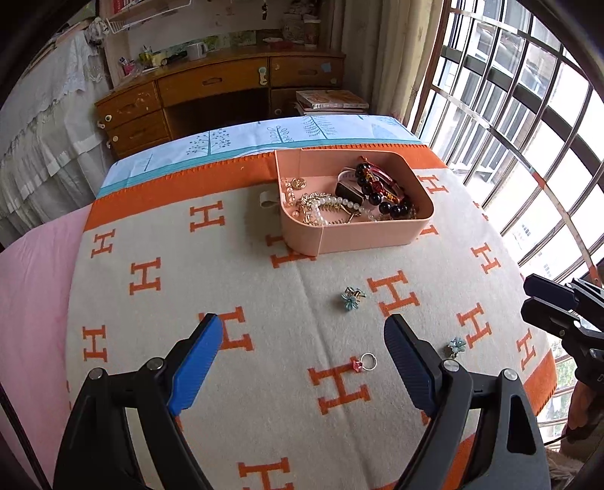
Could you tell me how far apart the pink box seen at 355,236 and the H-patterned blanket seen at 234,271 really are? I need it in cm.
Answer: 12.9 cm.
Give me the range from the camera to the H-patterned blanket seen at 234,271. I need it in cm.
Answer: 23.4 cm.
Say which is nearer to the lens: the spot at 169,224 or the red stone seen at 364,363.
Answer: The red stone seen at 364,363.
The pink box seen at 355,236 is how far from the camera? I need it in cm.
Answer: 22.8 cm.
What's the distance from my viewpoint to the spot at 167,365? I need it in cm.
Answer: 6.9 cm.
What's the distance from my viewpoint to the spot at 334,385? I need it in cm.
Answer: 17.9 cm.
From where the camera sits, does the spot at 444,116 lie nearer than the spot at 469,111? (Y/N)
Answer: N.
